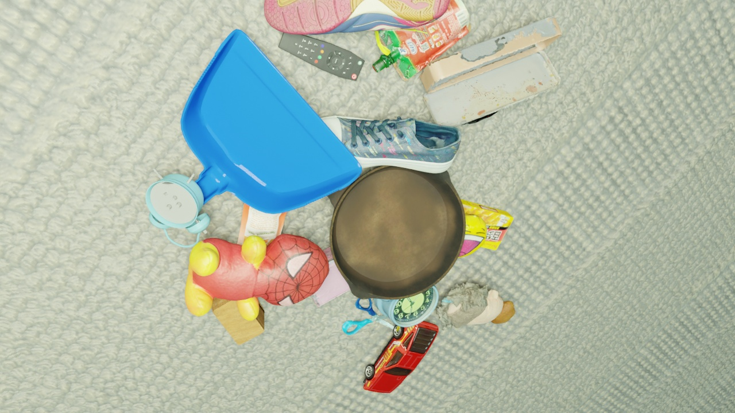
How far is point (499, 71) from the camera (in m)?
0.75
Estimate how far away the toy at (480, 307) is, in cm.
104.8
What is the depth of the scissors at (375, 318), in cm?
101.0
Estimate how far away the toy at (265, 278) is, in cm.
79.1
